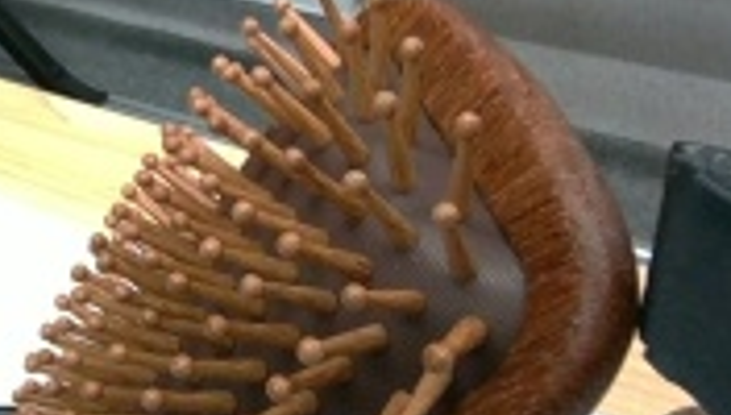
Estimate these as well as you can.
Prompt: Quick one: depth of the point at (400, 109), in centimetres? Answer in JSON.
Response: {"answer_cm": 12.0}

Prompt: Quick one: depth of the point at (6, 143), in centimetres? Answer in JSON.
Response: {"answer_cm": 45.7}

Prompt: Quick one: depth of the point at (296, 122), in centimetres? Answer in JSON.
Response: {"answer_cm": 11.5}

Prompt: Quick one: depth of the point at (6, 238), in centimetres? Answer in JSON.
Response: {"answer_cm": 38.4}

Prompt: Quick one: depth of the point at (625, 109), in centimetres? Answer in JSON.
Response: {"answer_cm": 146.2}

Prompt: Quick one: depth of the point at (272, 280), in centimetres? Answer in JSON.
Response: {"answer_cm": 11.0}

